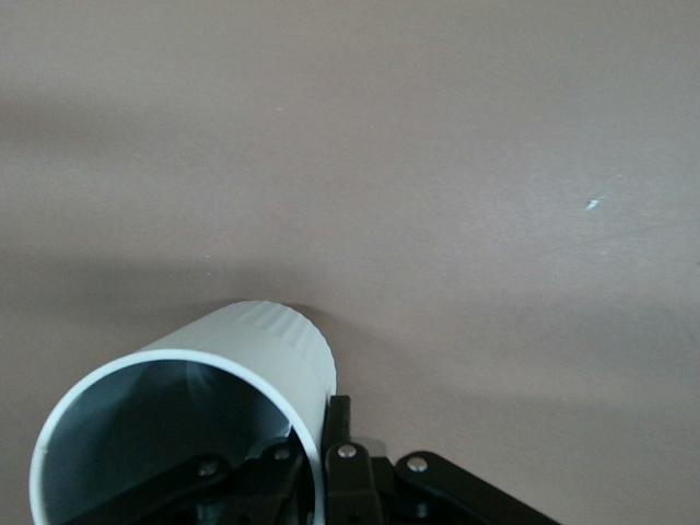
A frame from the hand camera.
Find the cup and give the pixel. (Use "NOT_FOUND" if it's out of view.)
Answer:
(252, 362)
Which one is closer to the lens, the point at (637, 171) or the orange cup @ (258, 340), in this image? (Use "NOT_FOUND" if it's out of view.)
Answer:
NOT_FOUND
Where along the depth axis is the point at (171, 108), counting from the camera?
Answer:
22.2 centimeters
